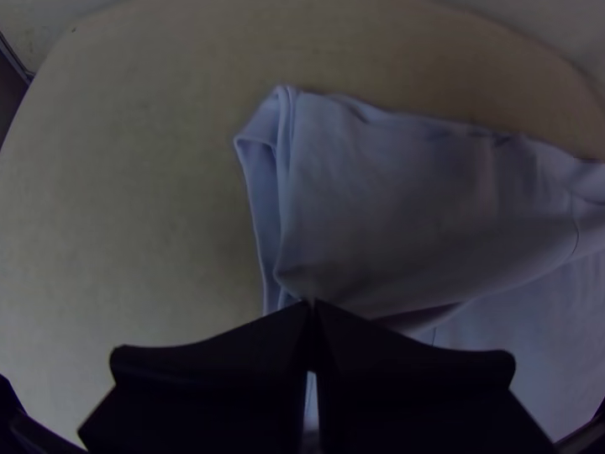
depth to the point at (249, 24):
21.8 cm
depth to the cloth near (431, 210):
15.3 cm
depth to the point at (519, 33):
26.4 cm
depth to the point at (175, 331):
13.6 cm
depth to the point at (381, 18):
23.6 cm
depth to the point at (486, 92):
21.2 cm
